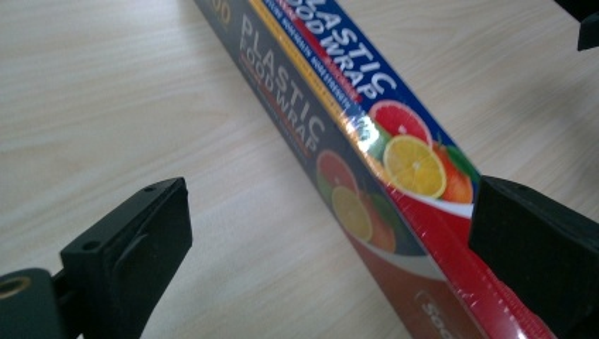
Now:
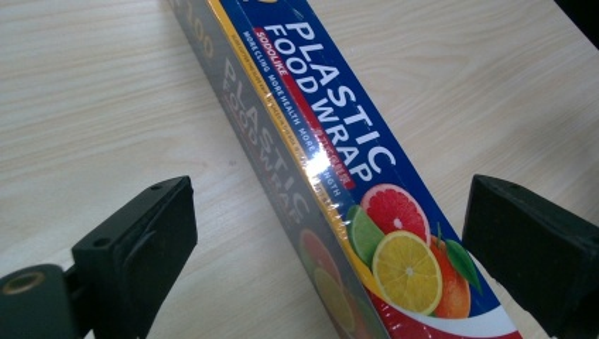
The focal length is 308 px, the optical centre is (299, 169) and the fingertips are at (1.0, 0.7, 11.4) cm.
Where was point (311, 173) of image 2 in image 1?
[324, 92]
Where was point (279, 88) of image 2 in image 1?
[291, 29]
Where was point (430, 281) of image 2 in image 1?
[434, 174]
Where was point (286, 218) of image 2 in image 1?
[302, 152]
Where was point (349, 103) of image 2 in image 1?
[352, 41]
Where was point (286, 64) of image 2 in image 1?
[296, 12]
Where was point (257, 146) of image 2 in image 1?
[274, 90]
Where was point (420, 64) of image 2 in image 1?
[413, 34]
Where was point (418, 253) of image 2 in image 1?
[423, 153]
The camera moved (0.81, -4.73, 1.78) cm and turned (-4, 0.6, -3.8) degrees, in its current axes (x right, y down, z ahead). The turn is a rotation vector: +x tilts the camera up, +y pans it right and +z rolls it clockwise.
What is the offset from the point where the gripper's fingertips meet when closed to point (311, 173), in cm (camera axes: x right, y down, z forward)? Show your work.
In image 1: (324, 92)
Lens distortion: small
With the camera's turn undone = (324, 92) rotated by (4, -0.6, 3.8) degrees = (327, 71)
Parallax in y = 71 - 173 = -102 px
Pixels from centre = 71 - 169 = -98 px
Depth = (focal length * move down - pixels from centre * move ahead) / parallax = (308 * (-4.73) - (-98) * 1.78) / (-102) = (-1456.84 - (-174.44)) / (-102) = -1282.4 / (-102) = 12.6 cm
Right of the camera = (x - centre x) * depth / focal length = (311 - 299) * 12.6 / 308 = 0.5 cm
Down from the camera = (y - centre y) * depth / focal length = (173 - 169) * 12.6 / 308 = 0.2 cm
Offset = (right, down, depth) - fingertips = (0.5, 0.2, 12.6) - (1.0, 0.7, 11.4) = (-0.5, -0.5, 1.2) cm
Would closing now pinch that exact spot? maybe
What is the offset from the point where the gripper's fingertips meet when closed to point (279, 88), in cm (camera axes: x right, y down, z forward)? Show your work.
In image 1: (291, 29)
Lens distortion: small
With the camera's turn undone = (291, 29) rotated by (4, -0.6, 3.8) degrees = (298, 2)
Parallax in y = 2 - 88 = -86 px
Pixels from centre = 2 - 169 = -167 px
Depth = (focal length * move down - pixels from centre * move ahead) / parallax = (308 * (-4.73) - (-167) * 1.78) / (-86) = (-1456.84 - (-297.26)) / (-86) = -1159.58 / (-86) = 13.5 cm
Right of the camera = (x - centre x) * depth / focal length = (279 - 299) * 13.5 / 308 = -0.9 cm
Down from the camera = (y - centre y) * depth / focal length = (88 - 169) * 13.5 / 308 = -3.6 cm
Offset = (right, down, depth) - fingertips = (-0.9, -3.6, 13.5) - (1.0, 0.7, 11.4) = (-1.9, -4.3, 2.1) cm
Would closing now pinch that exact spot? no
